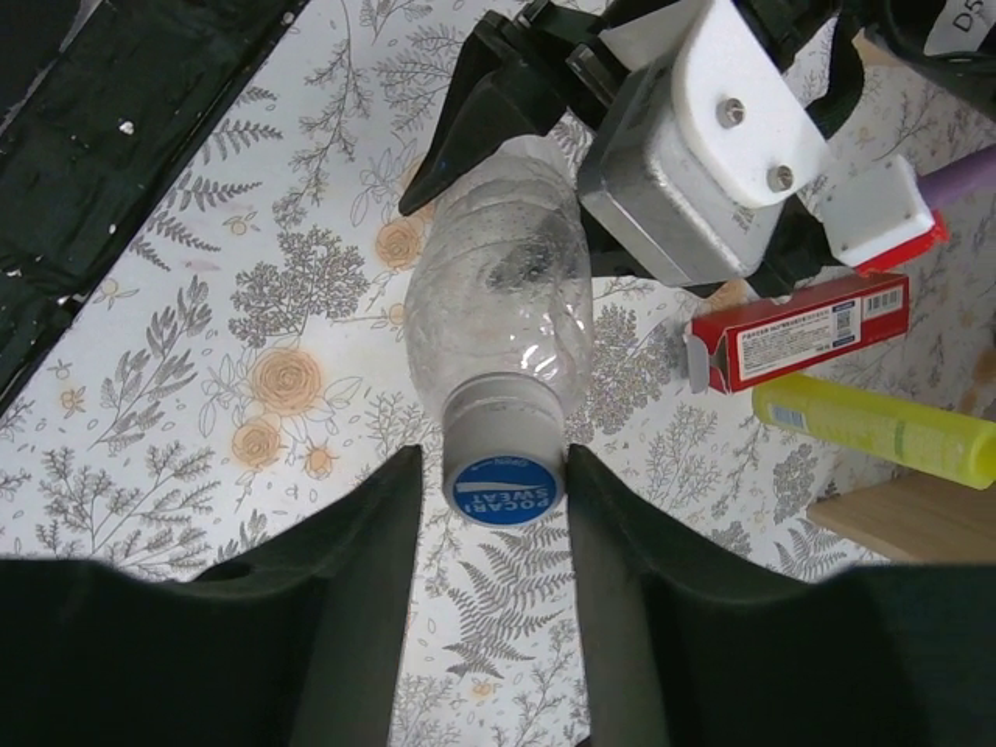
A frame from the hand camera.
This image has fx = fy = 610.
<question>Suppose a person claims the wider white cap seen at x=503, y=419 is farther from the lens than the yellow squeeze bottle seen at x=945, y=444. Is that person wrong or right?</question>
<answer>wrong</answer>
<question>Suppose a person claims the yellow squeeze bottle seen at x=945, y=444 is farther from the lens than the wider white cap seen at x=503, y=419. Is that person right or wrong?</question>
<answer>right</answer>
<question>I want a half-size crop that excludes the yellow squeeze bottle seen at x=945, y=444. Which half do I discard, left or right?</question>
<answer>right</answer>
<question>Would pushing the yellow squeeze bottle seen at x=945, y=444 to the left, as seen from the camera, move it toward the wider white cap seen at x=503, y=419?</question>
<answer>yes</answer>
